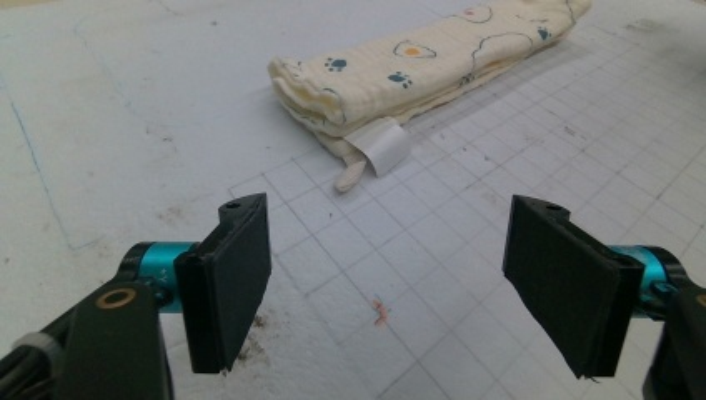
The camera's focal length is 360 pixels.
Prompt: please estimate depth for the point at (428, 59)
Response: ~24.2 centimetres

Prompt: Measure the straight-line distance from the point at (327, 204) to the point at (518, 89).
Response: ~18.5 centimetres

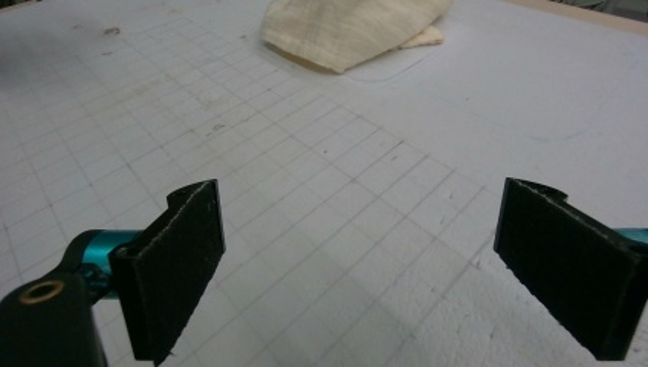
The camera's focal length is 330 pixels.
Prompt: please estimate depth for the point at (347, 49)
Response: ~27.0 centimetres

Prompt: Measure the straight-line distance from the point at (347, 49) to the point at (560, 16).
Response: ~23.7 centimetres

